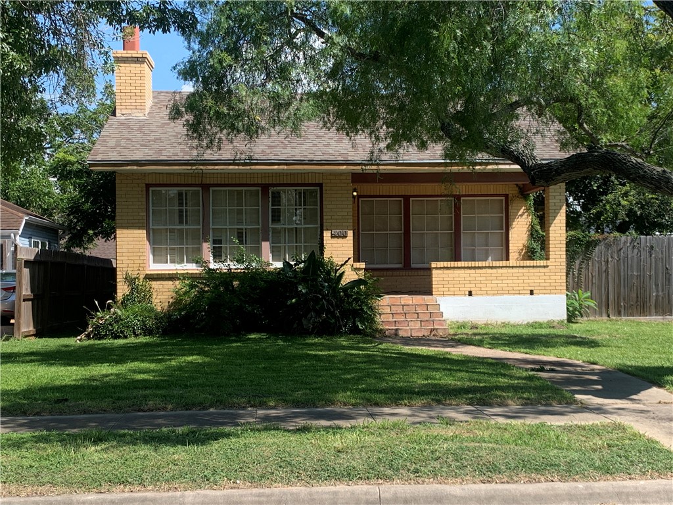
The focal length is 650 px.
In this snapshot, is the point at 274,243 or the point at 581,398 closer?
the point at 581,398

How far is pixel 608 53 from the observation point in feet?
34.6

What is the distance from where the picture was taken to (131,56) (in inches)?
672

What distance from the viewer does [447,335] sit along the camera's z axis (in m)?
13.9

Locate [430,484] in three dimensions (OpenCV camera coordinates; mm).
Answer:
(740, 1837, 5125)

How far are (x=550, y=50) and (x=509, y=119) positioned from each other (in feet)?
4.64

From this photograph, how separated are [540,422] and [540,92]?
480cm

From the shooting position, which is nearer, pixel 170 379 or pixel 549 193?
pixel 170 379

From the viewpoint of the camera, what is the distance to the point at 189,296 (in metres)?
14.2

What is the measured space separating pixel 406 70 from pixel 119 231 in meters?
9.16

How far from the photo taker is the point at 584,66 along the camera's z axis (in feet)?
28.8

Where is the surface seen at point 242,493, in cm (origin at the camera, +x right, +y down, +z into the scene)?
(-71, 184, 494)

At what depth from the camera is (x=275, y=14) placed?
417 inches

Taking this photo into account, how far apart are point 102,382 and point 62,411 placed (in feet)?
4.71

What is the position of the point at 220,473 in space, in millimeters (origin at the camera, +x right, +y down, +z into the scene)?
(-937, 1782, 5238)

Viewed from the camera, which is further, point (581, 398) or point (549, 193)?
point (549, 193)

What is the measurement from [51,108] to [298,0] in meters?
4.48

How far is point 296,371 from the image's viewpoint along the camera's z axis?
942 cm

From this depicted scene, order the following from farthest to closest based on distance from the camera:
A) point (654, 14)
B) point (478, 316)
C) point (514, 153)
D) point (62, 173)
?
point (62, 173) > point (478, 316) > point (654, 14) > point (514, 153)

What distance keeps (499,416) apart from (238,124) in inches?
290

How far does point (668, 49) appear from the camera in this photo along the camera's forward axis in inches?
464

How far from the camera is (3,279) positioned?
17.0 m

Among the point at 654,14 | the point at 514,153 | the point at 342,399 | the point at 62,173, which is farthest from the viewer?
the point at 62,173
